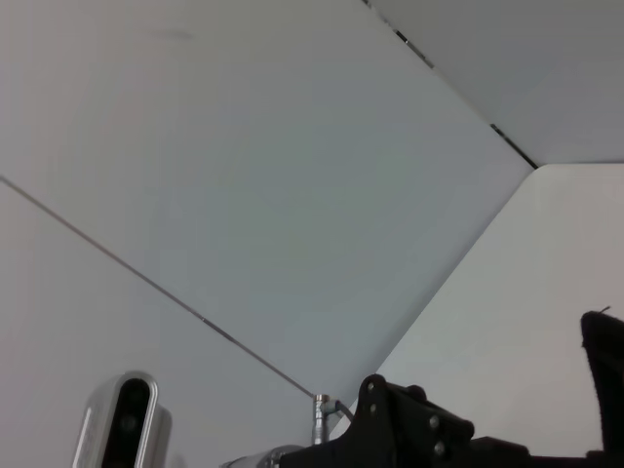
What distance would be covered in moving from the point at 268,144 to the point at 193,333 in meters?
0.223

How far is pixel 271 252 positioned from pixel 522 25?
13.41 inches

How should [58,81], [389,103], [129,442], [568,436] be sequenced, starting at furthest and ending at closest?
1. [389,103]
2. [58,81]
3. [568,436]
4. [129,442]

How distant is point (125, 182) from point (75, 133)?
2.59 inches

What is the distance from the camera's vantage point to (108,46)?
1.921 feet

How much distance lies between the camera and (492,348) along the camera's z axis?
23.78 inches

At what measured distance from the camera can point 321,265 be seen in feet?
2.254

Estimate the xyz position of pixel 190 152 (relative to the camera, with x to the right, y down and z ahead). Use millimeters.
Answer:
(-135, -87, 623)

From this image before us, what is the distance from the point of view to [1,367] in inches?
23.28

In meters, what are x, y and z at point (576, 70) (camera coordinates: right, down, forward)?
(0.239, -0.153, 0.552)

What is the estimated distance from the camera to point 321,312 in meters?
0.695

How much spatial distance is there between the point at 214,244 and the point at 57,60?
0.773ft

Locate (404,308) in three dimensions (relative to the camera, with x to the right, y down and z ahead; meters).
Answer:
(0.106, 0.090, 0.731)

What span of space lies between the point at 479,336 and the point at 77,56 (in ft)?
1.633

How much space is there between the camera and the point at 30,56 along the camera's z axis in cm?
56.5

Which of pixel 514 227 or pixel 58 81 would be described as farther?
pixel 514 227

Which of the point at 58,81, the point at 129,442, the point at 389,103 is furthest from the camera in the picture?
the point at 389,103

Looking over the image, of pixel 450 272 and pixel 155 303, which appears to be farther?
pixel 450 272

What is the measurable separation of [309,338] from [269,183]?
188mm

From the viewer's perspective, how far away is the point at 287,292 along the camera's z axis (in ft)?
2.221

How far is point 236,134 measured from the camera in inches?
25.02

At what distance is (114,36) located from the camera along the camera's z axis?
58.6cm
